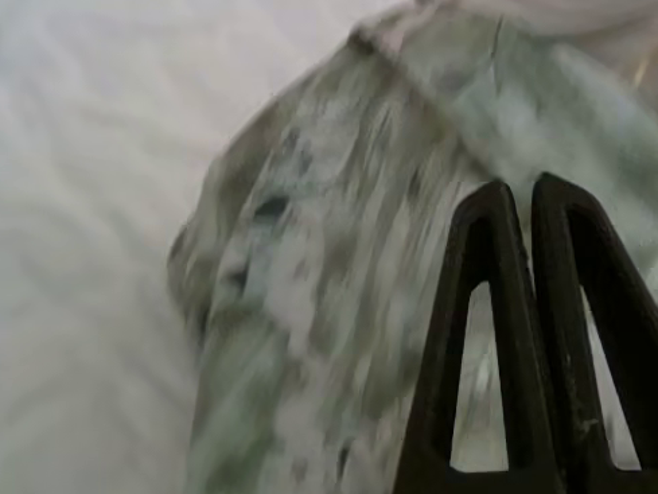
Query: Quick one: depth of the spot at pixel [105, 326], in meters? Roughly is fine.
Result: I'd say 0.59 meters.
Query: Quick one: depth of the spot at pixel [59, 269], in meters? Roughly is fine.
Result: I'd say 0.60 meters.
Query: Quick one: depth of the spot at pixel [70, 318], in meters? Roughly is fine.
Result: I'd say 0.58 meters.
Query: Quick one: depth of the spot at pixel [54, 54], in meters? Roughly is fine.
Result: I'd say 0.71 meters.
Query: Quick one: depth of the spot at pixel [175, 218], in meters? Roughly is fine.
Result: I'd say 0.65 meters.
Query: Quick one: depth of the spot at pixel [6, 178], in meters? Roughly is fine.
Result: I'd say 0.63 meters.
